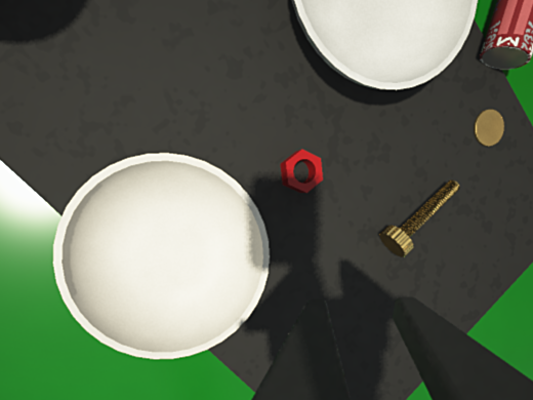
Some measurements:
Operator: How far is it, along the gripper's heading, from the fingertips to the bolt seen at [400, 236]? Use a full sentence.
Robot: Looking down the gripper's axis, the fingertips are behind the bolt seen at [400, 236] by 0.105 meters.
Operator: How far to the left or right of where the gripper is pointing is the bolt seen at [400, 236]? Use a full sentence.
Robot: In the left-right direction, the bolt seen at [400, 236] is displaced from the claw by 0.049 meters to the right.
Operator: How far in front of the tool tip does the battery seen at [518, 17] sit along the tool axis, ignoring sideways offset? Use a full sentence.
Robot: Projected onto the approach axis, the distance from the fingertips to the battery seen at [518, 17] comes to 0.153 meters.
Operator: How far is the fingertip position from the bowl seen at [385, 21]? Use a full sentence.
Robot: The gap between the jaw tips and the bowl seen at [385, 21] is about 0.177 meters.
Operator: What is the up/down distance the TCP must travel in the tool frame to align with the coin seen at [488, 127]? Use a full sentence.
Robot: To line the gripper up with the coin seen at [488, 127] in its own frame, it must move 0.022 meters up.
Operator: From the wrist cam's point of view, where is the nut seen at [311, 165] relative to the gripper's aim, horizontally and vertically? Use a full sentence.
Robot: The planar move that aligns the end effector with the nut seen at [311, 165] is 0.001 meters to the left and 0.010 meters up.
